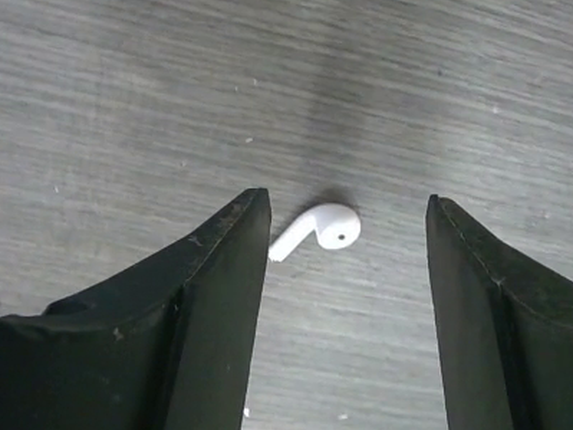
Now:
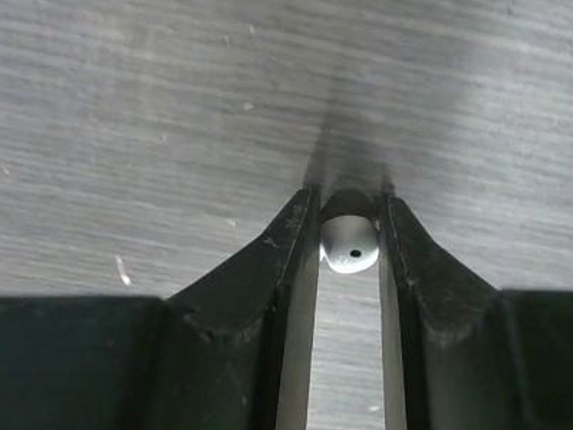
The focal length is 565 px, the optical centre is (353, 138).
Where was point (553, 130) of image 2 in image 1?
[477, 162]
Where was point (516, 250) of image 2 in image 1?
hidden
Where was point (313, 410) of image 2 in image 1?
[288, 419]
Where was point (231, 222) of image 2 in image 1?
hidden
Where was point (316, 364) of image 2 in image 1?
[289, 370]
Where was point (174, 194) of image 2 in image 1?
[187, 211]
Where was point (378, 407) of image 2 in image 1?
[346, 416]
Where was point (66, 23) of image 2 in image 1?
[120, 75]
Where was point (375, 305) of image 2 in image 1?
[344, 313]
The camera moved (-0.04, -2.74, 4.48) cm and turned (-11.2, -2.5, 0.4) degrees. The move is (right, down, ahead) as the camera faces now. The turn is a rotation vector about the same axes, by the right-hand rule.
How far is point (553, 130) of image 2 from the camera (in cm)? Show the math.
Match in image 1: (477, 162)
Lens distortion: small
Corrected for the turn = (477, 162) rotated by (11.2, 2.5, -0.4) degrees = (504, 50)
Parallax in y = 50 - 130 = -80 px
Pixels from centre = 50 - 138 = -88 px
Depth = (focal length * move down - pixels from centre * move ahead) / parallax = (565 * (-2.74) - (-88) * 4.48) / (-80) = (-1548.1 - (-394.24)) / (-80) = -1153.86 / (-80) = 14.4 cm
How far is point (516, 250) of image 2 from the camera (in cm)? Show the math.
Match in image 1: hidden, so can't triangulate
Depth ≈ 16.1 cm
